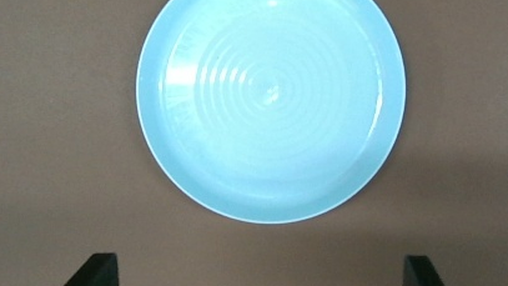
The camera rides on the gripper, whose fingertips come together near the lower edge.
In camera coordinates, the blue plate at [271, 99] has a depth of 346 mm.
